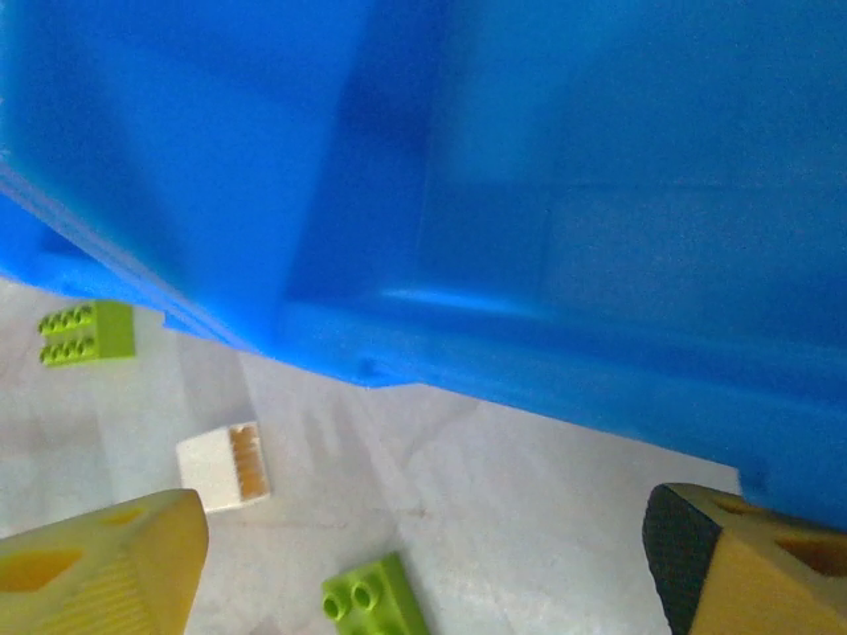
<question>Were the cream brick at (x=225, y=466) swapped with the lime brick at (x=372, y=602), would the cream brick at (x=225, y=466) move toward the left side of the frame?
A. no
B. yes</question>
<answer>A</answer>
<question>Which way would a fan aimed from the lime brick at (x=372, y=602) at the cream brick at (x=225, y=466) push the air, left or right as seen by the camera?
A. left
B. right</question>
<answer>A</answer>
